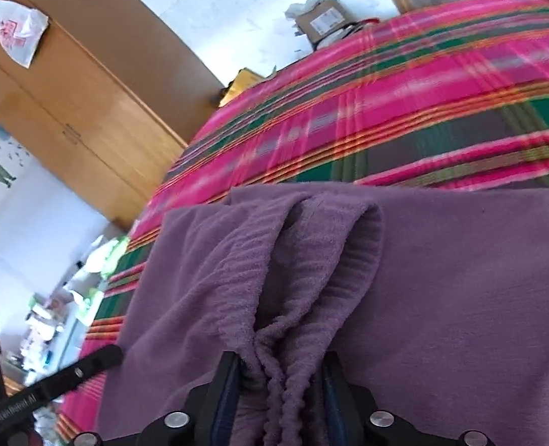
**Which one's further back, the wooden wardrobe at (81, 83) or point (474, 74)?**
the wooden wardrobe at (81, 83)

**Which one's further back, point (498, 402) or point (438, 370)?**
point (438, 370)

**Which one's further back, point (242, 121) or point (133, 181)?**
point (133, 181)

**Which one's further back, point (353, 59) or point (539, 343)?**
point (353, 59)

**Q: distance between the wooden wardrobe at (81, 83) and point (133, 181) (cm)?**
53.7 cm

